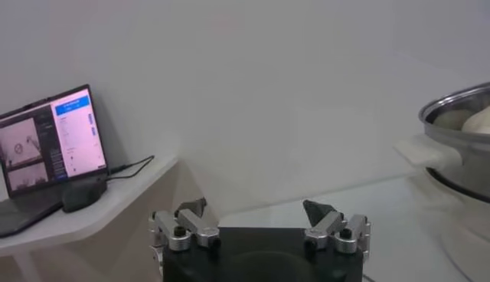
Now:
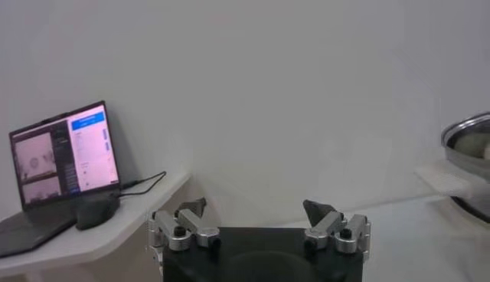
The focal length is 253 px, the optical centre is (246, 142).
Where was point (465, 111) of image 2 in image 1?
[446, 88]
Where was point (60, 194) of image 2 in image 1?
[47, 180]
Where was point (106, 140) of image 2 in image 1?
[92, 125]
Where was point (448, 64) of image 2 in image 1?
[432, 44]
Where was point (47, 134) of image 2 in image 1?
[31, 119]
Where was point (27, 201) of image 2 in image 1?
[13, 188]
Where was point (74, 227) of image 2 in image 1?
[61, 210]
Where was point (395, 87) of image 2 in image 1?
[380, 68]
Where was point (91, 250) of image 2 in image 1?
[77, 230]
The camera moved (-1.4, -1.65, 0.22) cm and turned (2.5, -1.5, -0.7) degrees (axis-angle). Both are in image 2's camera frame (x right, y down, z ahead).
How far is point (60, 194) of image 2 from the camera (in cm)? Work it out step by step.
In image 1: (47, 180)
Lens distortion: small
With the camera's turn undone = (47, 180) rotated by (-2.5, 1.5, 0.7) degrees = (56, 188)
Disparity in y = 188 − 194 = -6 px, too small to triangulate
Depth ≈ 71.4 cm
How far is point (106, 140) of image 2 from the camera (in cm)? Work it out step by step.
In image 1: (92, 125)
Lens distortion: small
With the camera's turn undone = (92, 125) rotated by (-2.5, 1.5, 0.7) degrees = (101, 134)
Disparity in y = 134 − 140 = -6 px, too small to triangulate
Depth ≈ 67.3 cm
